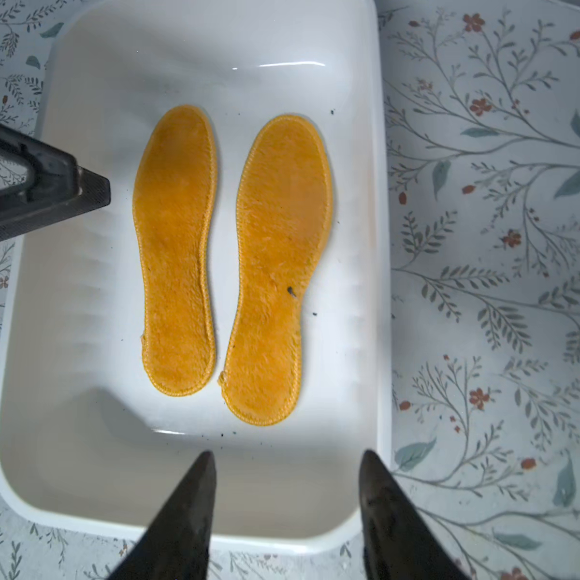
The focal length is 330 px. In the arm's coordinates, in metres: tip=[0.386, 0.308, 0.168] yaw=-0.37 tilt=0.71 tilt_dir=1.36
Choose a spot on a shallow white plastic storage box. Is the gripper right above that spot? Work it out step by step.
Shallow white plastic storage box: at (82, 451)
Where the gripper would land: (321, 409)
Offset right in the picture ≈ -0.165 m
Offset up in the picture ≈ -0.026 m
Picture right, in the arm's axes = (cos(yaw), sin(yaw)) = (cos(-0.37), sin(-0.37)) = (0.932, -0.362)
Picture up, in the arm's axes = (-sin(yaw), cos(yaw)) = (0.362, 0.932)
Move = offset right × picture right + offset up × picture up = -0.165 × (0.932, -0.362) + (-0.026) × (0.362, 0.932) = (-0.163, 0.035) m
Target = tip + move = (0.386, 0.308) + (-0.163, 0.035) = (0.223, 0.343) m
Distance to move = √((-0.163)² + 0.035²) = 0.167 m
Lined up (within 0.02 m)? 0.167 ≥ 0.02, so no
